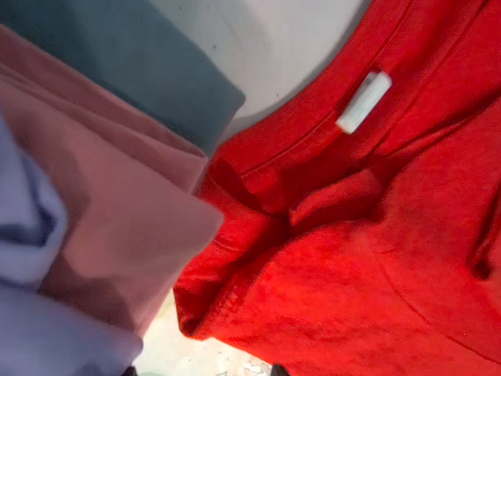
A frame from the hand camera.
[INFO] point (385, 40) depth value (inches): 6
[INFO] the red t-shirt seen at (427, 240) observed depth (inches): 7
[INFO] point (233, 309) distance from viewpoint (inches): 6
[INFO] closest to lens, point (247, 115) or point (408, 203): point (247, 115)
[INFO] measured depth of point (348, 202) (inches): 6
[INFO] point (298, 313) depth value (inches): 7
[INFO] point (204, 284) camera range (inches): 6
